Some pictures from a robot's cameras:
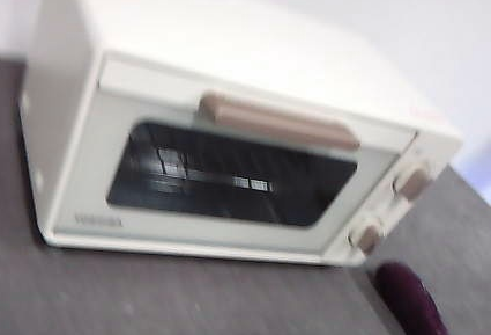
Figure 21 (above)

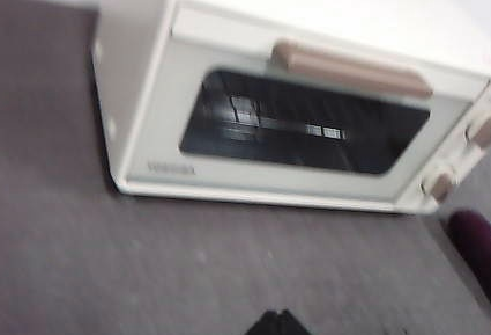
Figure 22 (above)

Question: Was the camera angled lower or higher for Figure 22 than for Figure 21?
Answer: Lower.

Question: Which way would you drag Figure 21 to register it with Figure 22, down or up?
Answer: Up.

